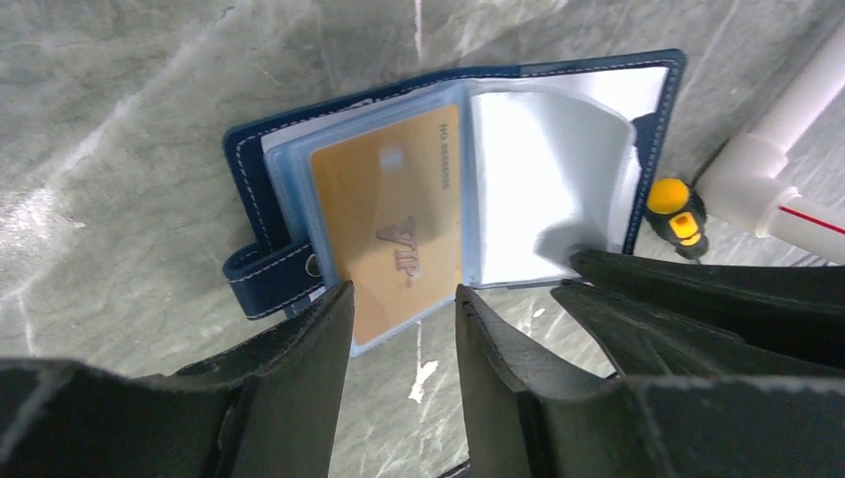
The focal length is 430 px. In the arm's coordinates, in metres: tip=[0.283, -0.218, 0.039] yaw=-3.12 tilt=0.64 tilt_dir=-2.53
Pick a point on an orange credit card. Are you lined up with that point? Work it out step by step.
Orange credit card: pixel (386, 174)
Spot straight below the gripper: (385, 271)
Offset right in the image: about 0.001 m
Offset up in the image: about 0.038 m
Image right, in the arm's axes = (cos(yaw), sin(yaw)) = (cos(-3.12), sin(-3.12)) = (-1.000, -0.022)
Image up, in the arm's axes = (-sin(yaw), cos(yaw)) = (0.022, -1.000)
Move = offset right * image right + offset up * image up = 0.001 * (-1.000, -0.022) + 0.038 * (0.022, -1.000) = (0.000, -0.038) m
New position = tip + move = (0.283, -0.218) + (0.000, -0.038) = (0.283, -0.256) m
Length of the move = sqrt(0.000^2 + (-0.038)^2) = 0.038 m
Lined up (within 0.02 m)? 0.038 >= 0.02, so no
